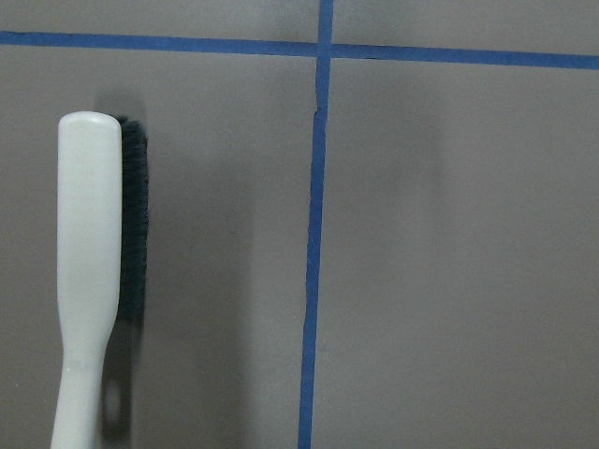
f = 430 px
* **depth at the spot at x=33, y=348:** 13 inches
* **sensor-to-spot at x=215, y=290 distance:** 13 inches
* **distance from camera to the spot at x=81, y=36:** 12 inches
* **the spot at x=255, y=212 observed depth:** 13 inches
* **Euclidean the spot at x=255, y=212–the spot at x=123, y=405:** 7 inches
